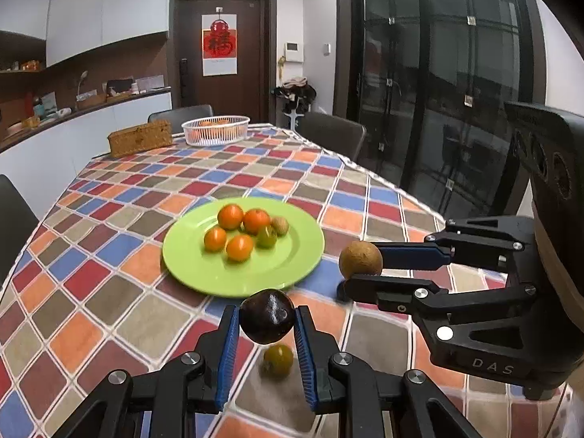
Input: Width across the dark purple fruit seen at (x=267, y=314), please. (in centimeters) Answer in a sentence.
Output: That'd be about 2.8 cm.
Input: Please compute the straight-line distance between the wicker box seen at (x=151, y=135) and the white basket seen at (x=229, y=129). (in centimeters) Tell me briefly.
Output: Estimated: 30.7 cm.
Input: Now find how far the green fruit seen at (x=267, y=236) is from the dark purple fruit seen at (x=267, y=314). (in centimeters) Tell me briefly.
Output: Around 22.0 cm.
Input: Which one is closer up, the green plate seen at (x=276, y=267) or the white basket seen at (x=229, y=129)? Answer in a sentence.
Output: The nearer one is the green plate.
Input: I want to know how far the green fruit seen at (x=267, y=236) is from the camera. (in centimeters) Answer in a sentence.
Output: It's 32.7 cm away.
